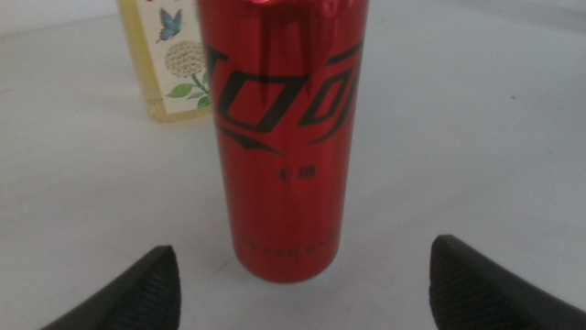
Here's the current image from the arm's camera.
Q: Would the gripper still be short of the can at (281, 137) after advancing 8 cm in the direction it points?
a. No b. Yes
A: a
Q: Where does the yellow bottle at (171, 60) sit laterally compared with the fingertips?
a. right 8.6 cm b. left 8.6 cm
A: b
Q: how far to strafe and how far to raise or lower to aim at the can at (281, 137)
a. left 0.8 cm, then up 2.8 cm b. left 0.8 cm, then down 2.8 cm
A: a
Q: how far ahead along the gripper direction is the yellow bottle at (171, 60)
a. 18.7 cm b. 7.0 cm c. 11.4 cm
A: a
